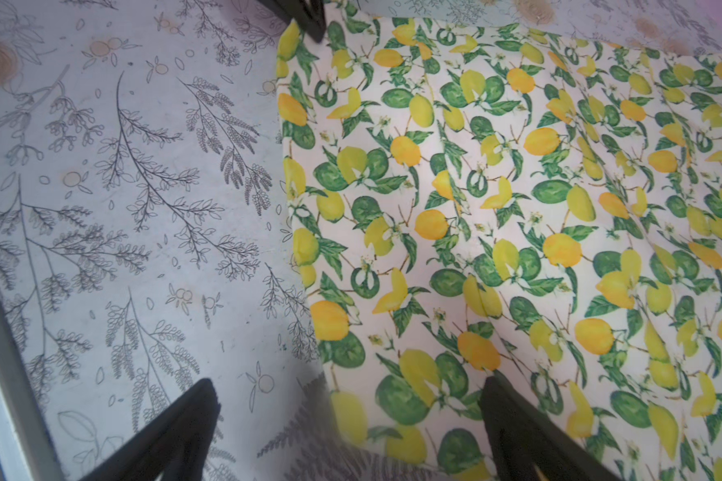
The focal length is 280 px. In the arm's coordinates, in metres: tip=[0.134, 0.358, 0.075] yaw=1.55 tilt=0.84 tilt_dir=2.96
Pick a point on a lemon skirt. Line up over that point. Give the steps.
Lemon skirt: at (514, 211)
Spot straight below the gripper: (331, 379)
Error right in the image ~ 0.125 m
Error up in the image ~ 0.101 m
Image right, in the arm's axes = (cos(yaw), sin(yaw)) = (cos(1.55), sin(1.55)) = (0.021, 1.000)
Image up, in the arm's axes = (-sin(yaw), cos(yaw)) = (-1.000, 0.021)
Move = error right * image right + error up * image up = 0.125 * (0.021, 1.000) + 0.101 * (-1.000, 0.021) = (-0.098, 0.127) m
New position = tip + move = (0.134, 0.358) + (-0.098, 0.127) = (0.036, 0.485) m
Length of the move = sqrt((-0.098)**2 + 0.127**2) = 0.160 m
Lined up before the move (within 0.02 m)? 0.160 >= 0.02, so no
